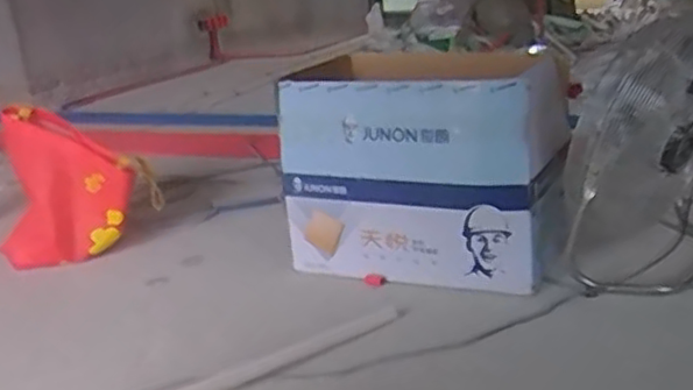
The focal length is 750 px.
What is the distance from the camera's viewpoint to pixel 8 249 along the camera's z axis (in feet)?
5.928

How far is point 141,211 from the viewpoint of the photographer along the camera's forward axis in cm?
206.0

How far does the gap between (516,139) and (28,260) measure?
1.161m

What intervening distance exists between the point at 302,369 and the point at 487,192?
459mm

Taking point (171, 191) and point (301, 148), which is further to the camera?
point (171, 191)

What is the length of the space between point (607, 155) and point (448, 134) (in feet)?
1.063

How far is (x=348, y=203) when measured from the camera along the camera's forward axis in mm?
1490

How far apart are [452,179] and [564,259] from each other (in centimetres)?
28.7

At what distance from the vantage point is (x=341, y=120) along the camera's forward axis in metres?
1.470

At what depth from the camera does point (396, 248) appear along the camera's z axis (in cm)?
148.3

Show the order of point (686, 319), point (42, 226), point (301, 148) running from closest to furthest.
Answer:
1. point (686, 319)
2. point (301, 148)
3. point (42, 226)

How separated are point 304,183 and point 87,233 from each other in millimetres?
572

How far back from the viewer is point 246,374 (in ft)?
4.030

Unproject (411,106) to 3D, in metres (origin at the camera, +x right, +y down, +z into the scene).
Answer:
(0.122, -0.165, 1.403)

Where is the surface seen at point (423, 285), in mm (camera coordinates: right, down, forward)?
(153, 182, 1483)

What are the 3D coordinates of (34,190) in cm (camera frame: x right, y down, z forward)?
(-71.8, -1.0, 174.6)

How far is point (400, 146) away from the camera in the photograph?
1.419 metres

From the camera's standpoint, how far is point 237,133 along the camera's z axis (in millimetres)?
2876

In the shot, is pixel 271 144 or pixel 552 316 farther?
pixel 271 144

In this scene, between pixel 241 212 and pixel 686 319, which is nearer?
pixel 686 319

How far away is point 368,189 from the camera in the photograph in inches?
57.79

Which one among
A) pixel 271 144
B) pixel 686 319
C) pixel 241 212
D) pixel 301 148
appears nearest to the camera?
pixel 686 319

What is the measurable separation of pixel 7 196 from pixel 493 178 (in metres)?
1.838
